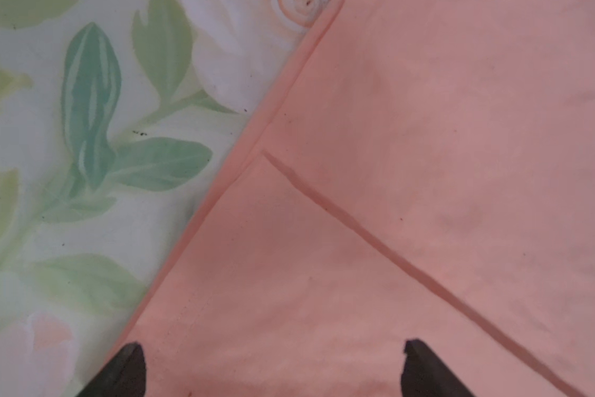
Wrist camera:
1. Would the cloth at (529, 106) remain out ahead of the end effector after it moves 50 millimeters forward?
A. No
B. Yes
B
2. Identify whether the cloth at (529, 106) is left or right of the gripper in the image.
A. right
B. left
A
